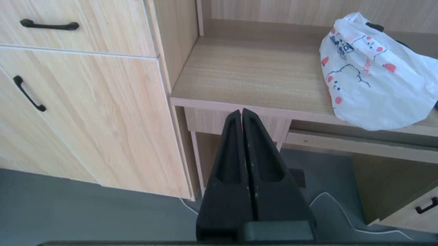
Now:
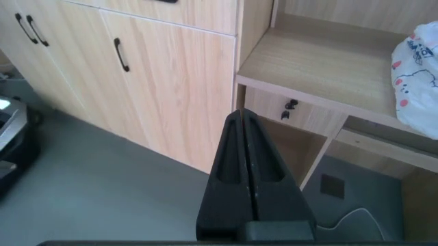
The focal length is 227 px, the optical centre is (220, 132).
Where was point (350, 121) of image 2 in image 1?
[294, 123]
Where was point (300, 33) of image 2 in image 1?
[231, 37]
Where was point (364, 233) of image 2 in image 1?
[329, 217]
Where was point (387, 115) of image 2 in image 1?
[325, 113]
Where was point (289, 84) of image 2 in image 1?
[227, 98]
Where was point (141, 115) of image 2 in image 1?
[77, 153]
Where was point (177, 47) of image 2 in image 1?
[95, 77]
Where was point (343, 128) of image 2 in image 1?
[289, 131]
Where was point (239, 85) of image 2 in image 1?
[176, 106]
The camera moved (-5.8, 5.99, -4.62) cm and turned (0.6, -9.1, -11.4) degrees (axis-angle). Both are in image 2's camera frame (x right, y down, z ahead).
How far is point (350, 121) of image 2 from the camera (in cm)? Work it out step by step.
Match in image 1: (294, 123)
Lens distortion: small
Without the rotation = (294, 123) rotated by (-0.6, 9.1, 11.4) degrees = (336, 144)
Disparity in y = 144 - 121 = 23 px
Pixels from centre = 144 - 132 = 12 px
Depth = (focal length · move down - pixels from centre · move ahead) / disparity = (227 · 5.99 - 12 · (-4.62)) / 23 = (1359.73 - (-55.44)) / 23 = 1415.17 / 23 = 61.5 cm
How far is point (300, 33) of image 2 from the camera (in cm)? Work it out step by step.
Match in image 1: (231, 37)
Lens distortion: small
Without the rotation = (231, 37) rotated by (-0.6, 9.1, 11.4) degrees = (286, 45)
Disparity in x = 286 - 300 = -14 px
Pixels from centre = 286 - 220 = 66 px
Depth = (focal length · move right - pixels from centre · move ahead) / disparity = (227 · (-5.8) - 66 · (-4.62)) / (-14) = (-1316.6 - (-304.92)) / (-14) = -1011.68 / (-14) = 72.3 cm
